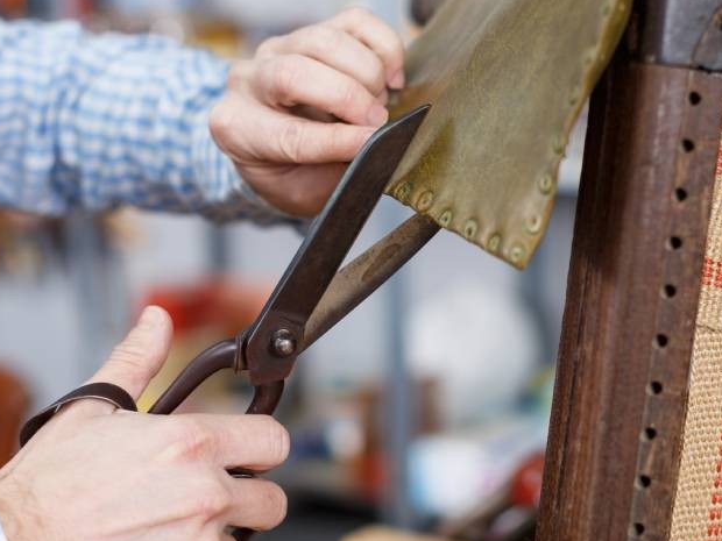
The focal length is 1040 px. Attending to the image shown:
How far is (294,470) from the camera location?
3.04 metres

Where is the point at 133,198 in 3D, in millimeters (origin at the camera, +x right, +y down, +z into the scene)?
(-241, -76, 1128)

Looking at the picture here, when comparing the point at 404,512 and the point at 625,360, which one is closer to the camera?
the point at 625,360

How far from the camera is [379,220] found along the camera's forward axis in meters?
2.52

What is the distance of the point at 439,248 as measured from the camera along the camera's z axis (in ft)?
9.57

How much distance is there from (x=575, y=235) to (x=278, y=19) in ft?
8.85

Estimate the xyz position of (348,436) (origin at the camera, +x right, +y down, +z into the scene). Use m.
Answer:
(-0.03, 0.47, 2.90)

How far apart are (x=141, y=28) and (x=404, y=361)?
47.7 inches

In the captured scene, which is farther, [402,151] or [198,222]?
[198,222]

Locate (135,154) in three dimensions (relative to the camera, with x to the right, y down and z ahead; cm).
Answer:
(-23, -12, 108)

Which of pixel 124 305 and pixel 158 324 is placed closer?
pixel 158 324

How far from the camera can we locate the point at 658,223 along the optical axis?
0.49 m

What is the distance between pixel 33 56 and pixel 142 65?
0.14m

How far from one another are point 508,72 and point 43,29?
768 mm

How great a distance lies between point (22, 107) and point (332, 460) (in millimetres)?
1961

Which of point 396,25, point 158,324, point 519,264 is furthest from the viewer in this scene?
point 396,25

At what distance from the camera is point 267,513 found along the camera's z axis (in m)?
0.65

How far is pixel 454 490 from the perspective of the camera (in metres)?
2.50

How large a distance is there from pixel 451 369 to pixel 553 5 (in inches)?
81.7

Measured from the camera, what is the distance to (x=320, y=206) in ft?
2.92

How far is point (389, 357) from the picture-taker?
2.52m

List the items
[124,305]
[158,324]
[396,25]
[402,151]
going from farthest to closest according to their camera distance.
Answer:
[124,305] > [396,25] > [158,324] > [402,151]

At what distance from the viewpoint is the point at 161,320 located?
704 millimetres
